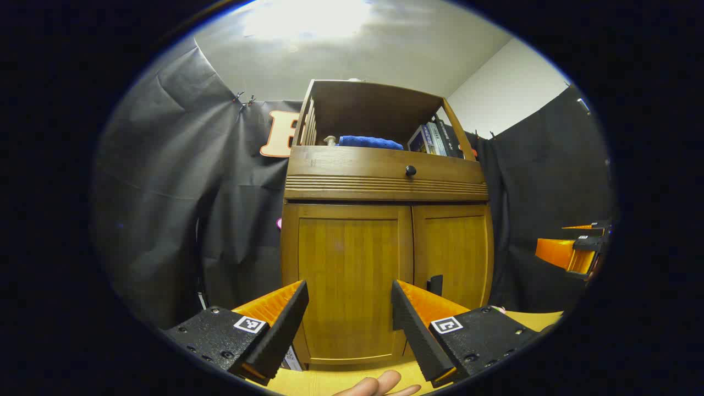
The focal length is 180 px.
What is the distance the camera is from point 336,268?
31.7cm

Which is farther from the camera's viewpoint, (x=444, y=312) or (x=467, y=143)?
(x=467, y=143)

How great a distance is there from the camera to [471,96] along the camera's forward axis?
1.32 metres

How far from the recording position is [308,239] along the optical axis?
324 mm

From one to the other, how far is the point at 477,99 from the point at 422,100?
1501 millimetres

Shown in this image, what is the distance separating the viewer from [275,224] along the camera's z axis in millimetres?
672

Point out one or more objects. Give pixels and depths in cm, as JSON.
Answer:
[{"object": "round knob", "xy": [410, 171], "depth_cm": 36.3}, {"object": "blue cloth", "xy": [370, 142], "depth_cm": 42.6}, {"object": "cabinet", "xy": [385, 220], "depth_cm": 35.4}]

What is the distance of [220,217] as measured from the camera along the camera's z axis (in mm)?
530

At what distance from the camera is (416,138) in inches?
26.51

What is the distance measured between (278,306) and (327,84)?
0.75 metres

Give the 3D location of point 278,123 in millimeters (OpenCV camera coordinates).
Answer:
(-371, -454, 761)

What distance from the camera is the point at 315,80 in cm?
52.3

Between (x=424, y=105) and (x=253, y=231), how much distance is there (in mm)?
945

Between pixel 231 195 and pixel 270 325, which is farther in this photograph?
pixel 231 195

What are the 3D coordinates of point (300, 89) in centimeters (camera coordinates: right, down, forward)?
(-52.1, -129.2, 139.2)

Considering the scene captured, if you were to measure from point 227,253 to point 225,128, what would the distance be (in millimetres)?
618

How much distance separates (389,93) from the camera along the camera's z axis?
57.8cm

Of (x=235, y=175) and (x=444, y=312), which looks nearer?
(x=444, y=312)
